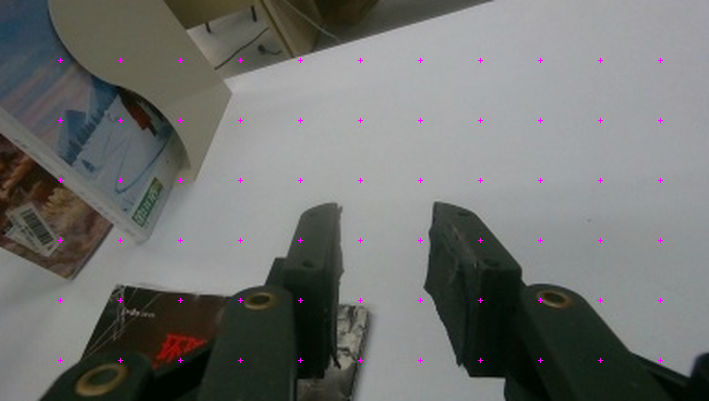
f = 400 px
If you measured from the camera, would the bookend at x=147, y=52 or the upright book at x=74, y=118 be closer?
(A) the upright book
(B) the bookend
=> (A)
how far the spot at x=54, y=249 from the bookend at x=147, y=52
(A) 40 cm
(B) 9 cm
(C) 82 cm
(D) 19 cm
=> (D)
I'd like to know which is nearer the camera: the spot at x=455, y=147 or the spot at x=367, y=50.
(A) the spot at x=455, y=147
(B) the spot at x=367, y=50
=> (A)
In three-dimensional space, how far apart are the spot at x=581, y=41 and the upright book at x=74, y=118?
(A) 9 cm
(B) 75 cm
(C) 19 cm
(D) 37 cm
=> (D)
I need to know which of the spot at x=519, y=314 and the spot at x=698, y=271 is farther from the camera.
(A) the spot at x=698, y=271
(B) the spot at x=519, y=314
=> (A)
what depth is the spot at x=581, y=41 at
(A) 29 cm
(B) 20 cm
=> (A)
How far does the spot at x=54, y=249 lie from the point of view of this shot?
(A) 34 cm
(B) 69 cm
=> (A)
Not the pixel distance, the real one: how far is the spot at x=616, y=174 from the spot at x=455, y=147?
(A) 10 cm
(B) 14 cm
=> (A)
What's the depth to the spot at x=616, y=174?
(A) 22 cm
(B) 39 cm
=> (A)
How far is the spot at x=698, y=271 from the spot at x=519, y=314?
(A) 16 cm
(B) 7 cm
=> (A)
